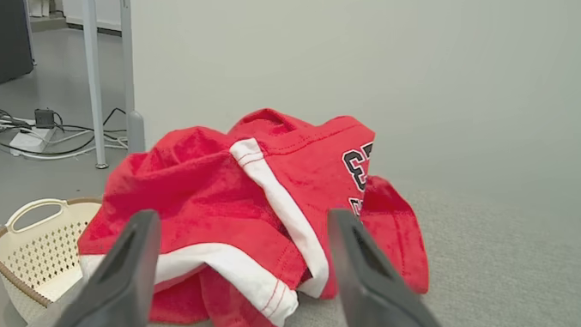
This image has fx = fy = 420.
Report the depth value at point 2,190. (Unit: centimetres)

118.5 cm

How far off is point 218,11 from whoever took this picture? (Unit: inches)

33.8 in

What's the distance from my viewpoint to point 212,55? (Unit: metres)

0.895 m

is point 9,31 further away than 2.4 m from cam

no

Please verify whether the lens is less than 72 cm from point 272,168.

yes

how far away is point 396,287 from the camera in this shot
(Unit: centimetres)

8.1 cm

